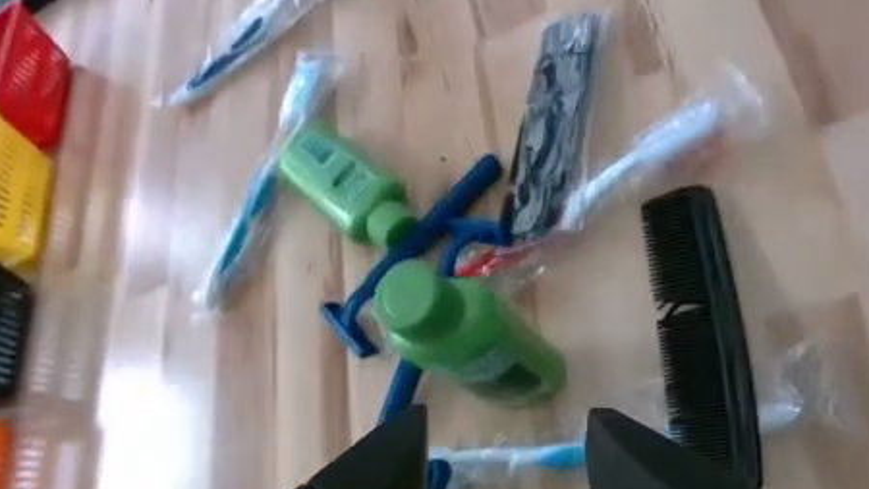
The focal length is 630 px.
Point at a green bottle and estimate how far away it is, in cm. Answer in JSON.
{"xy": [454, 329], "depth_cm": 18.6}
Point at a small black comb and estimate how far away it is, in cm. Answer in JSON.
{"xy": [707, 372], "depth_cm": 22.3}
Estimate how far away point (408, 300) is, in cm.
18.6
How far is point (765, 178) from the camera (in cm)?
24.8
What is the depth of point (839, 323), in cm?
22.0
